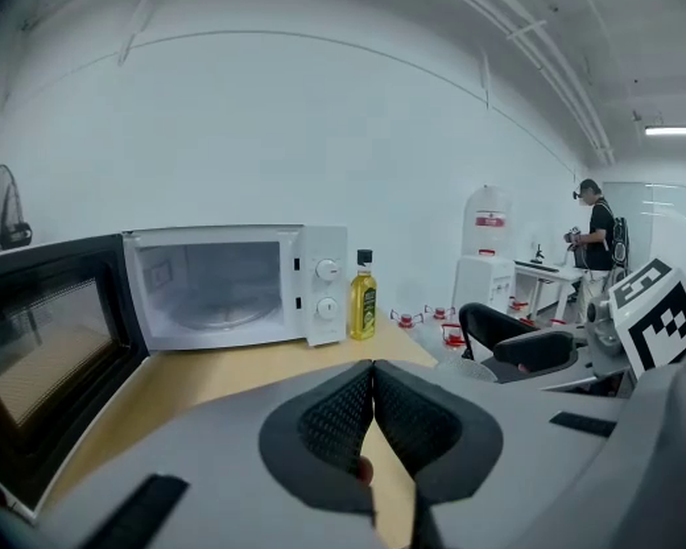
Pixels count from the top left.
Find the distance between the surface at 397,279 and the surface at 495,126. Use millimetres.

distance from the surface at 397,279 to the surface at 495,126 is roughly 1561 millimetres

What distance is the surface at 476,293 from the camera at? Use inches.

Seen from the camera, the surface at 476,293 lies at a depth of 45.1 inches.

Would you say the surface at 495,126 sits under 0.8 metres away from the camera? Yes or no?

No.

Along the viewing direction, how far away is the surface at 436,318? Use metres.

The estimated depth of the surface at 436,318 from the camera is 1.112 metres.

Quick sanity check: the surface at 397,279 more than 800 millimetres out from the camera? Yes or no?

Yes.

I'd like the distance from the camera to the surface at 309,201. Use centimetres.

The surface at 309,201 lies at roughly 93.2 centimetres from the camera.

